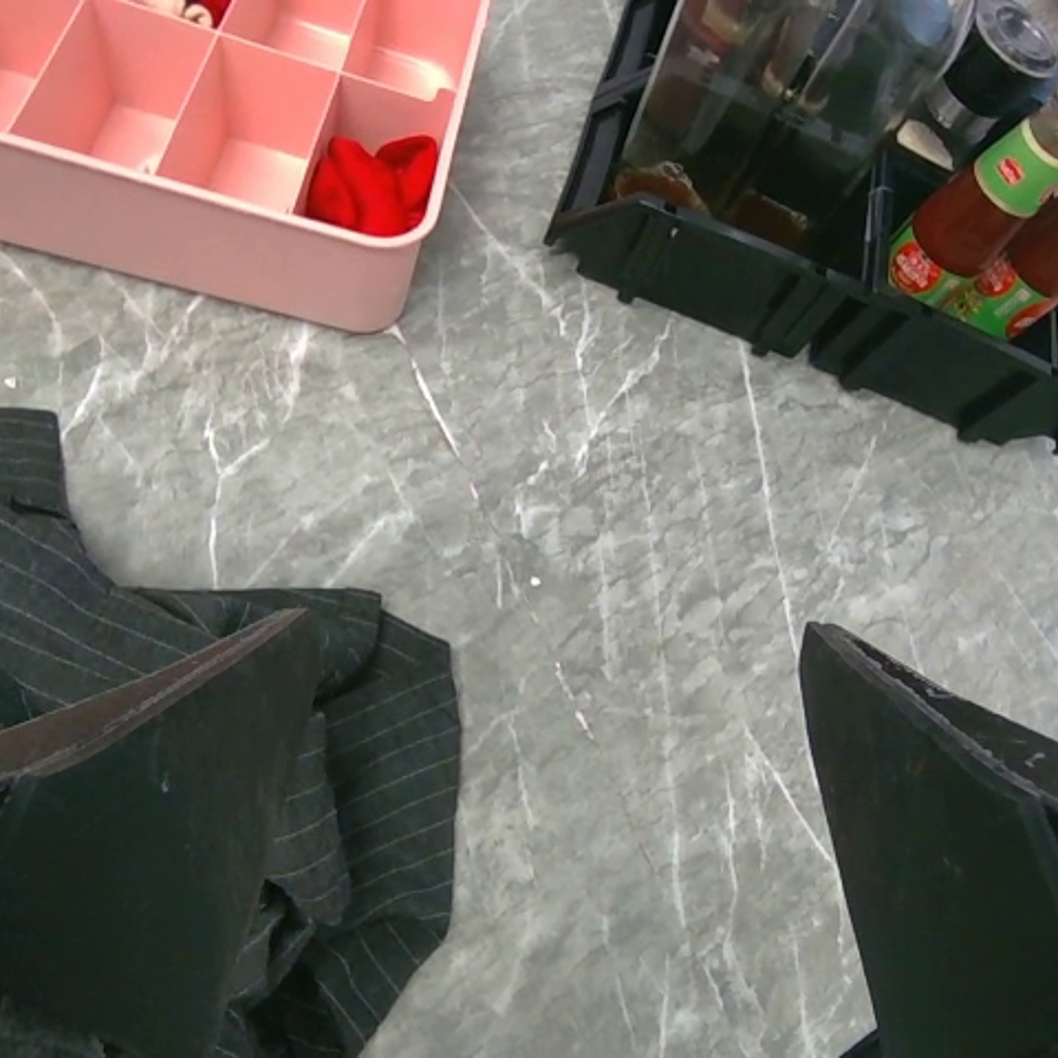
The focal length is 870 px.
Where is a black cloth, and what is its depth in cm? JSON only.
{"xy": [9, 629], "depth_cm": 26.5}
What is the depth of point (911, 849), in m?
0.097
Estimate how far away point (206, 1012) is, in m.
0.108
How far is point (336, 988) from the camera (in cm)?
32.2
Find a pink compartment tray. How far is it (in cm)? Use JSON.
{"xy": [106, 133], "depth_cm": 45.1}
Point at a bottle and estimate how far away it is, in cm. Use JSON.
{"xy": [970, 219], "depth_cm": 45.8}
